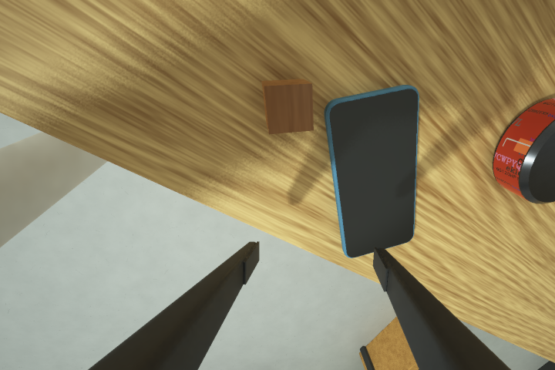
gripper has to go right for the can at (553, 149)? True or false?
True.
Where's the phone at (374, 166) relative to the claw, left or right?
Right!
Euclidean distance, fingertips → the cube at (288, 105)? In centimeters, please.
Roughly 9.2 centimeters.
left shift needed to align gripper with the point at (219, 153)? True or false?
True.
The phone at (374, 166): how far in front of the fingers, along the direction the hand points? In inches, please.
1.6 inches more.
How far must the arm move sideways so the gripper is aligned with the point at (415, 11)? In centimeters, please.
Roughly 6.3 centimeters to the right.
